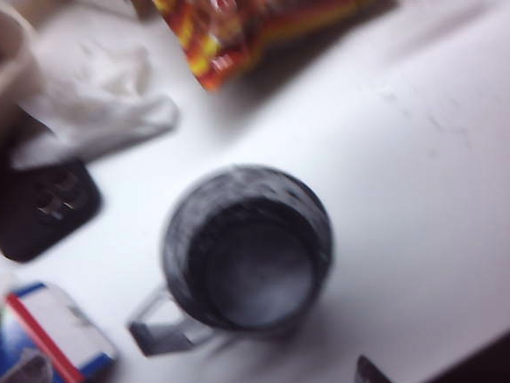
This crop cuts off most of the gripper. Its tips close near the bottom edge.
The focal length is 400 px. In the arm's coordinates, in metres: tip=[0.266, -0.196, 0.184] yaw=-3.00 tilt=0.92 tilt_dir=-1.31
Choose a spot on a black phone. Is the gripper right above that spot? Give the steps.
Black phone: pixel (31, 208)
Where the gripper would land: (260, 379)
Gap right in the image ≈ -0.167 m
Gap up in the image ≈ 0.113 m
Image right, in the arm's axes = (cos(yaw), sin(yaw)) = (cos(-3.00), sin(-3.00)) = (-0.990, -0.141)
Image up, in the arm's axes = (-sin(yaw), cos(yaw)) = (0.141, -0.990)
Move = gap right × image right + gap up × image up = -0.167 × (-0.990, -0.141) + 0.113 × (0.141, -0.990) = (0.181, -0.088) m
Target = tip + move = (0.266, -0.196) + (0.181, -0.088) = (0.447, -0.284) m
Distance to move = √(0.181² + (-0.088)²) = 0.201 m
Lined up (within 0.02 m)? 0.201 ≥ 0.02, so no
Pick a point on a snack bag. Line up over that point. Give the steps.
Snack bag: pixel (224, 35)
Where the gripper would land: (260, 379)
Gap right in the image ≈ -0.017 m
Gap up in the image ≈ 0.209 m
Image right, in the arm's axes = (cos(yaw), sin(yaw)) = (cos(-3.00), sin(-3.00)) = (-0.990, -0.141)
Image up, in the arm's axes = (-sin(yaw), cos(yaw)) = (0.141, -0.990)
Move = gap right × image right + gap up × image up = -0.017 × (-0.990, -0.141) + 0.209 × (0.141, -0.990) = (0.046, -0.205) m
Target = tip + move = (0.266, -0.196) + (0.046, -0.205) = (0.312, -0.401) m
Distance to move = √(0.046² + (-0.205)²) = 0.210 m
Lined up before the move (within 0.02 m)? 0.210 ≥ 0.02, so no
